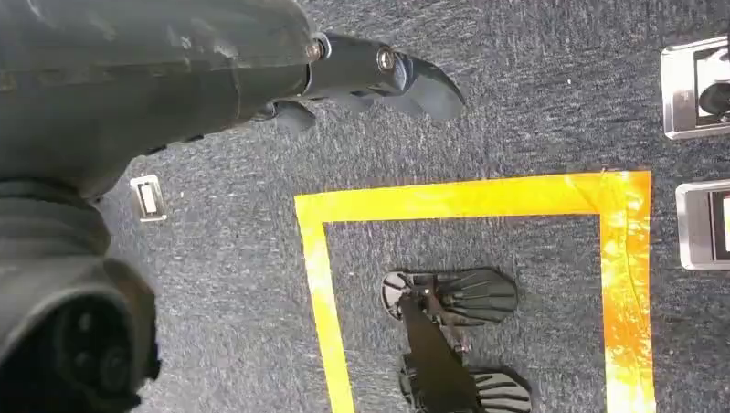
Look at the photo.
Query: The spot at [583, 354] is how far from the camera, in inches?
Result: 23 in
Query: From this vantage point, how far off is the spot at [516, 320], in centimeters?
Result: 61 cm
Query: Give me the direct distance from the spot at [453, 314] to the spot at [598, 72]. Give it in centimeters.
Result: 41 cm
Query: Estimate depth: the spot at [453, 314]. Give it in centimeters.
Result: 64 cm
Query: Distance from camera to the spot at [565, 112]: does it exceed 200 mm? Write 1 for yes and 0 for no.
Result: 1
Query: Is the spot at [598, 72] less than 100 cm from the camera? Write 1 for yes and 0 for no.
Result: 1
